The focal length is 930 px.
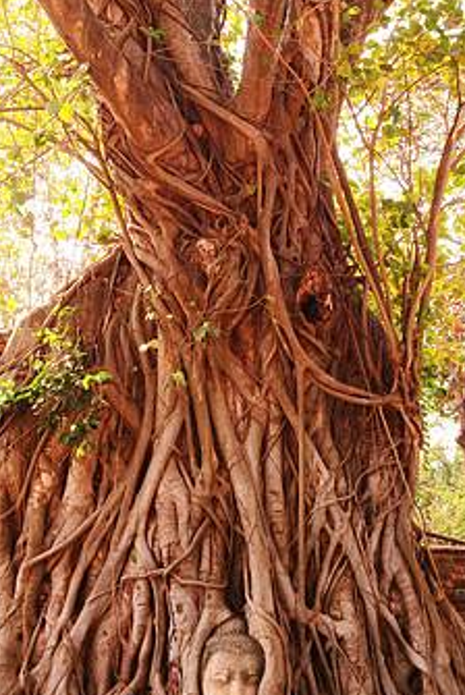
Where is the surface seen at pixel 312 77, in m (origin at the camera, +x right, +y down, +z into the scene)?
(0.38, -1.29, 4.35)

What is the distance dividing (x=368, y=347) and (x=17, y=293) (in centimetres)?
532

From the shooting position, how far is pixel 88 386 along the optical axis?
4579 mm

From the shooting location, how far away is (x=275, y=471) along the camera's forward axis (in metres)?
4.64

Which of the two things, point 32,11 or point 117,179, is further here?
point 32,11

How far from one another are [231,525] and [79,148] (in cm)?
203

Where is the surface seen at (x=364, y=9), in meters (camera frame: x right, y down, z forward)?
(0.69, -1.75, 4.70)

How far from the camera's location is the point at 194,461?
15.4 feet

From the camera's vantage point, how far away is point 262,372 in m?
4.71

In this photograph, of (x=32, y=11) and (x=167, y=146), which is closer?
(x=167, y=146)

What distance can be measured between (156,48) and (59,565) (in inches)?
99.9

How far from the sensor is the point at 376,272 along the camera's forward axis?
4.59 metres

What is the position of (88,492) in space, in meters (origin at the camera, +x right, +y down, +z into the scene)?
(-0.73, 0.73, 4.85)

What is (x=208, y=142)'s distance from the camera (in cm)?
441

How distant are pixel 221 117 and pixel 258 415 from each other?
4.86 feet

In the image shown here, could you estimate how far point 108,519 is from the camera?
4.76 meters

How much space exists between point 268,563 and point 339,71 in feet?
7.53

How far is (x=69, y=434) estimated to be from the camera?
15.0 feet

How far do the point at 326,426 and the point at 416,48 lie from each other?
75.0 inches

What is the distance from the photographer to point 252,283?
183 inches
